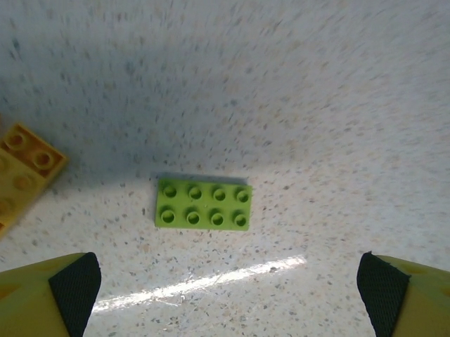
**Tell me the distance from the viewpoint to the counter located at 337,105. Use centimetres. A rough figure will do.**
22 cm

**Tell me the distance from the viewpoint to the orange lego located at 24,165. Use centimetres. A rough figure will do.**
14 cm

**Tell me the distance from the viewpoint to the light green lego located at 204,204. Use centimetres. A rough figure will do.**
18 cm

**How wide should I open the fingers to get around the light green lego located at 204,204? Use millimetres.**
32 mm

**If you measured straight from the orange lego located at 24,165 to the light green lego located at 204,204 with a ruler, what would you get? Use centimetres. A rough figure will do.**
10 cm

